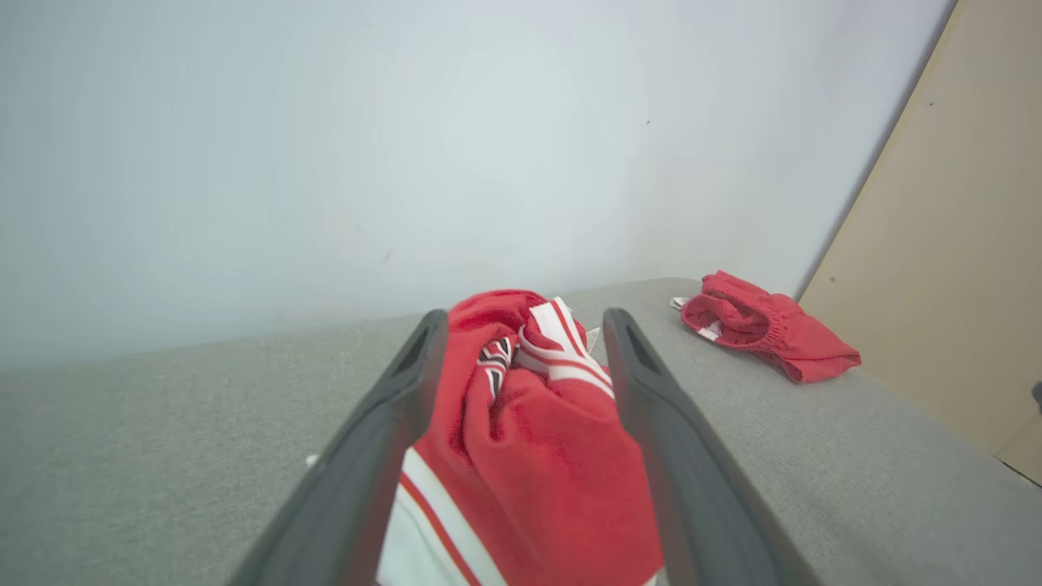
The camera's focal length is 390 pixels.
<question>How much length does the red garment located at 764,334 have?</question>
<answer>That's around 18.7 centimeters.</answer>
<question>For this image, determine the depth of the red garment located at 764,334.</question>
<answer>The red garment located at 764,334 sits about 39.8 centimeters away.</answer>
